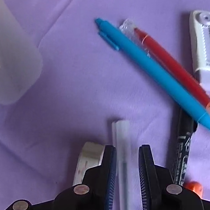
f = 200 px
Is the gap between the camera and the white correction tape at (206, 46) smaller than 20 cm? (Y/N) Y
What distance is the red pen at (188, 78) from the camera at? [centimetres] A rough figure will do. It's 13 cm away.
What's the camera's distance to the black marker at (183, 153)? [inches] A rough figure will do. Depth: 5 in.
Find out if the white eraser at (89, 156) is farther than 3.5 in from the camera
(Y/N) Y
